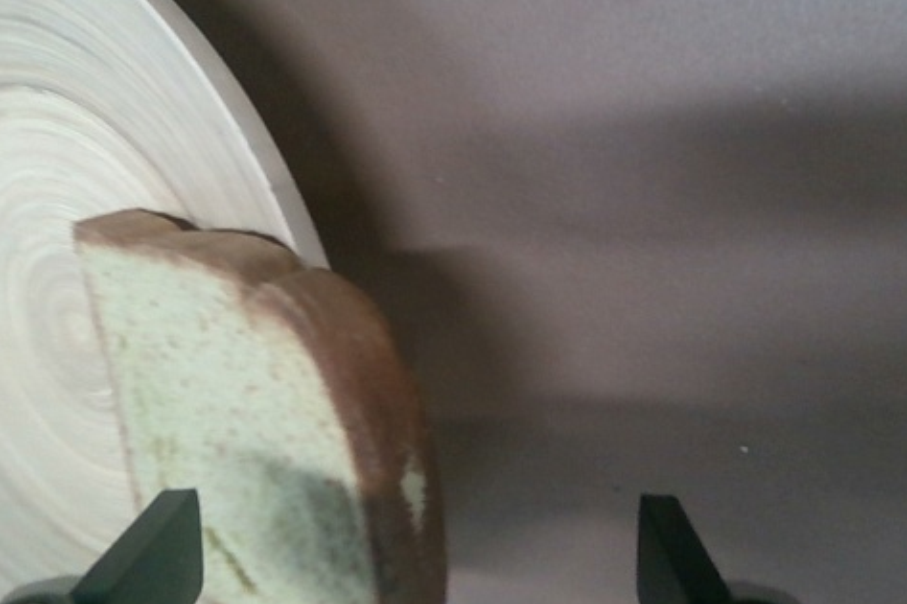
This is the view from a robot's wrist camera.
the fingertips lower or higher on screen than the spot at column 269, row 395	lower
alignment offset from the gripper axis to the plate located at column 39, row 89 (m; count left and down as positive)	(0.129, -0.101)
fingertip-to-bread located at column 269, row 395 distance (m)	0.044
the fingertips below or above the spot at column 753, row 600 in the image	above
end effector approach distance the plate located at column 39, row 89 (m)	0.087
